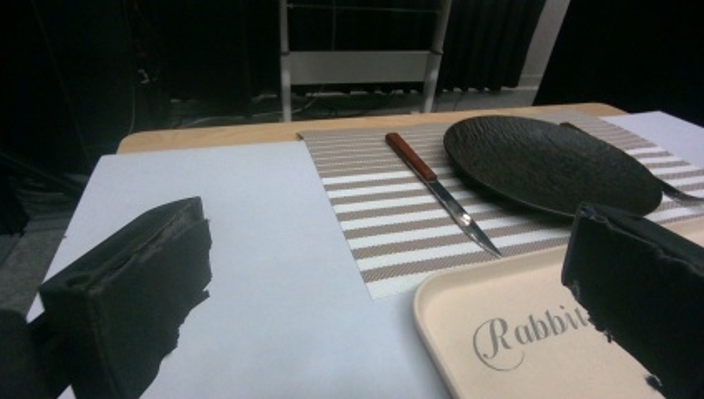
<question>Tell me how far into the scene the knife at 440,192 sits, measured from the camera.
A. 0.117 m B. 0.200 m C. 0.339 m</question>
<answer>C</answer>
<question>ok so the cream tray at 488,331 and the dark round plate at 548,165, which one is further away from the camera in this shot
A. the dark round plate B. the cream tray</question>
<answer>A</answer>
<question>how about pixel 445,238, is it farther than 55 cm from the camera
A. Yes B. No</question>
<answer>B</answer>
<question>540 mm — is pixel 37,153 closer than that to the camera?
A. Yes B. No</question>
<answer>B</answer>
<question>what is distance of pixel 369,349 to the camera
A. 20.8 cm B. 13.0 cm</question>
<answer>A</answer>
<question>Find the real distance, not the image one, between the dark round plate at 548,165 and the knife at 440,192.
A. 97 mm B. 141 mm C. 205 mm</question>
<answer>B</answer>
